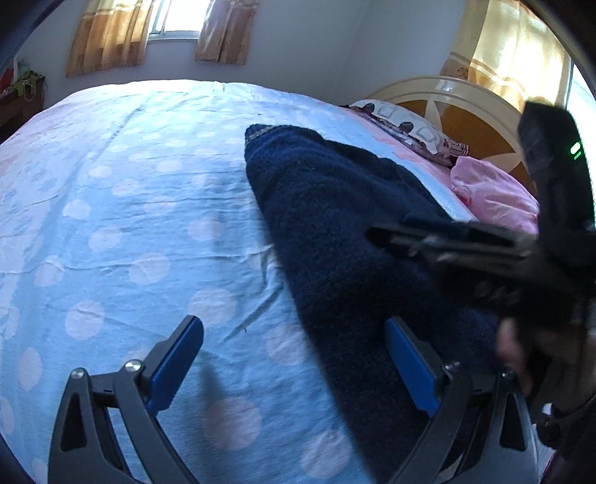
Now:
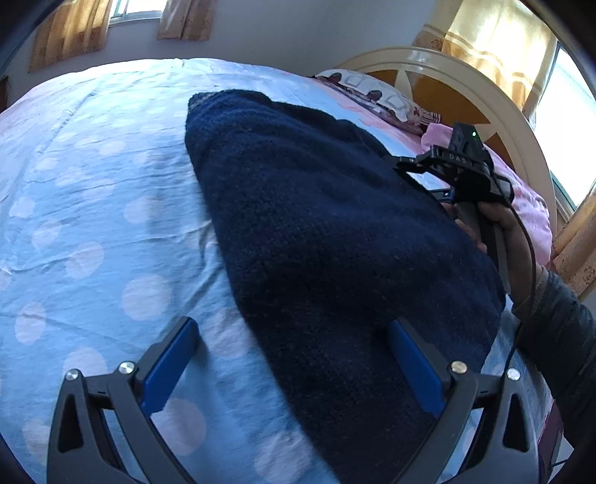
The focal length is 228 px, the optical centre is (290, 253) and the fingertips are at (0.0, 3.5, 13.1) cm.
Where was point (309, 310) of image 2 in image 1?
[367, 323]
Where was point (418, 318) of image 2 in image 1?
[446, 336]
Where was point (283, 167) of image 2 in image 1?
[343, 207]
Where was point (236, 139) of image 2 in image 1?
[302, 176]
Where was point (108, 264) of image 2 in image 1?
[174, 274]
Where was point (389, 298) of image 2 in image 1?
[426, 316]
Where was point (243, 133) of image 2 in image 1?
[308, 172]
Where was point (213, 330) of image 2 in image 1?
[274, 340]
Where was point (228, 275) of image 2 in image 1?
[294, 293]
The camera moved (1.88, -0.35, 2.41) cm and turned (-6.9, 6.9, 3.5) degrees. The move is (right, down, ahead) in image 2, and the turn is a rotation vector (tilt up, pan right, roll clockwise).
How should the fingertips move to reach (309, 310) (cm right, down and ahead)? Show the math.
Match in image 1: (367, 323)
Lens distortion: too large to triangulate
Depth ≈ 10.3 cm
Right of the camera = (x - centre x) · depth / focal length = (309 - 290) · 10.3 / 228 = 0.9 cm
Down from the camera = (y - centre y) · depth / focal length = (310 - 253) · 10.3 / 228 = 2.6 cm
Offset = (right, down, depth) - fingertips = (0.9, 2.6, 10.3) - (0.0, 3.5, 13.1) = (0.9, -0.9, -2.8) cm
Between the fingers? maybe
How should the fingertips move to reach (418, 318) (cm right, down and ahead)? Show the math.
Match in image 1: (446, 336)
Lens distortion: too large to triangulate
Depth ≈ 11.4 cm
Right of the camera ≈ 7.5 cm
Down from the camera ≈ 3.8 cm
Offset = (right, down, depth) - fingertips = (7.5, 3.8, 11.4) - (0.0, 3.5, 13.1) = (7.5, 0.3, -1.7) cm
Between the fingers? no
